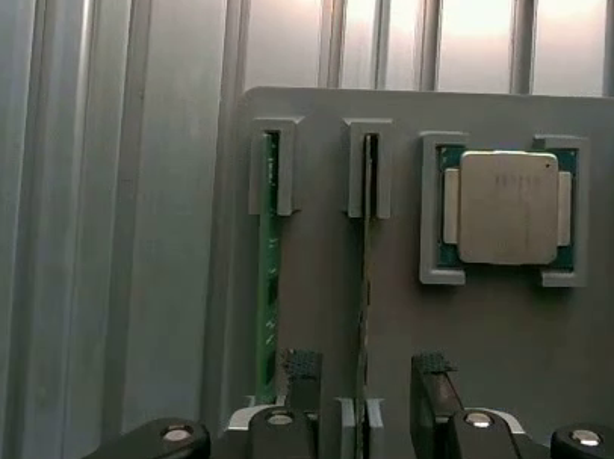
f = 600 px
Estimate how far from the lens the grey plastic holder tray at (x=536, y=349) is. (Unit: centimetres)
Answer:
24.0 centimetres.
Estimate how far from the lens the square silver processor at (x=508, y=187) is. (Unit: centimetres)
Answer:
22.7 centimetres.
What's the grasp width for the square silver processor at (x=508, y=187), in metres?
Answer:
0.038 metres.
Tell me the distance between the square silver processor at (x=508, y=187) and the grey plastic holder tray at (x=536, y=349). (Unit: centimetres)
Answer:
6.9 centimetres.
